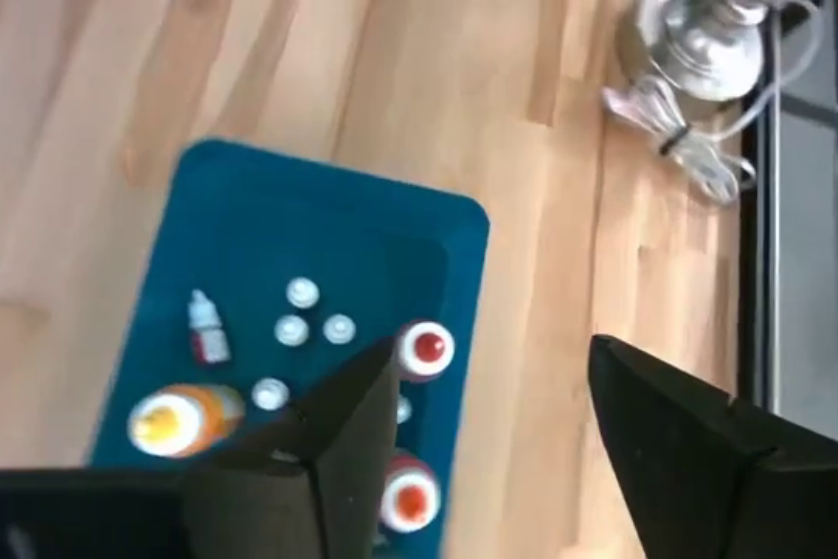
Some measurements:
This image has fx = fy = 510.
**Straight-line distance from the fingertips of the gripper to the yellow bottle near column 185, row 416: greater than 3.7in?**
Yes

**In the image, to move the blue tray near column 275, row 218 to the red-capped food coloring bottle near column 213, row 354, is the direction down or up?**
Down

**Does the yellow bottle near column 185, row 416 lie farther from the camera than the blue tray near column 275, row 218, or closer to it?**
Closer

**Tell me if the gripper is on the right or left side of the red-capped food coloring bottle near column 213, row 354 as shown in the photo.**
Right

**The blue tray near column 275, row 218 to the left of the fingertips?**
Yes

